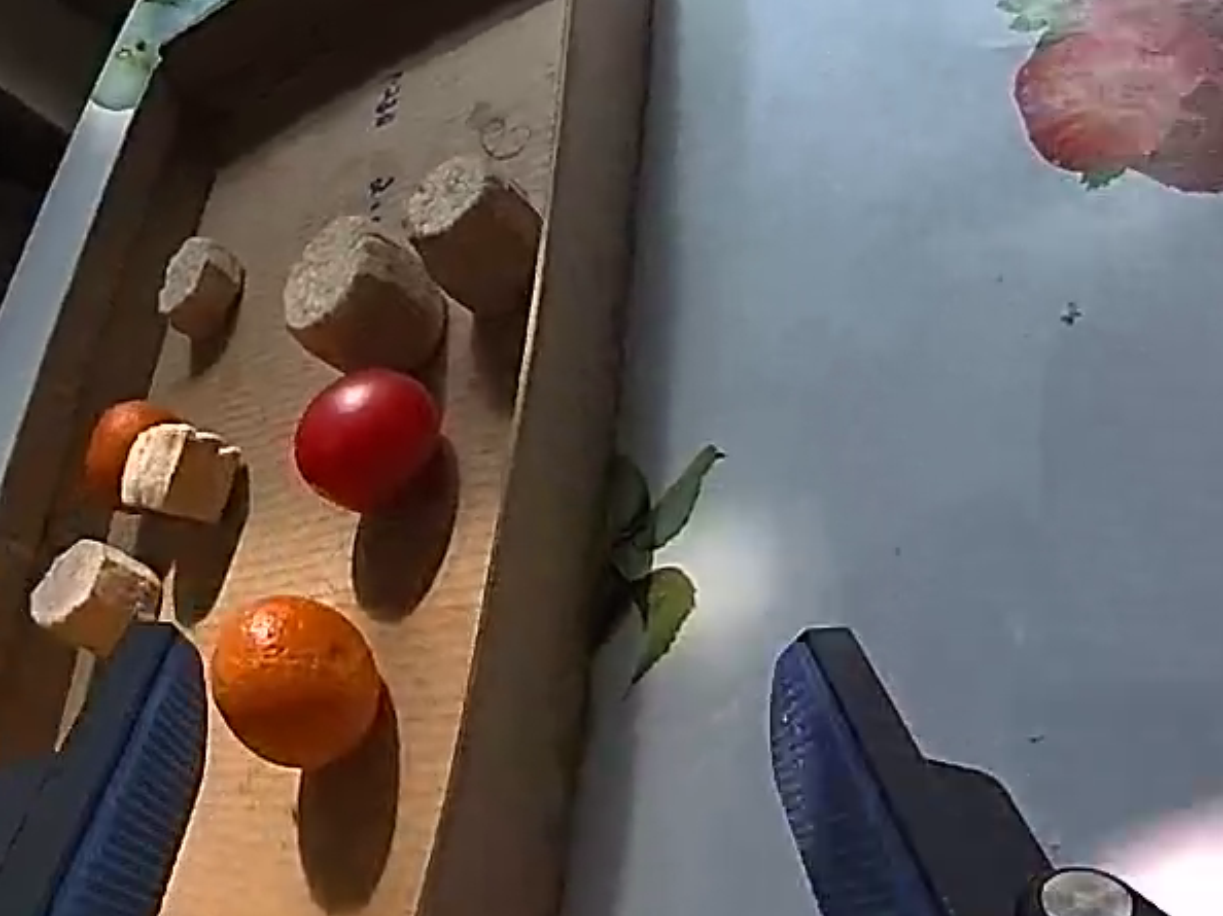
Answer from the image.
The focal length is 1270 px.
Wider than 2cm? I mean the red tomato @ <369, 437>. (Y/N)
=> Y
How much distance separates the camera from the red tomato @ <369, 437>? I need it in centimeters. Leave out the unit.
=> 26.2
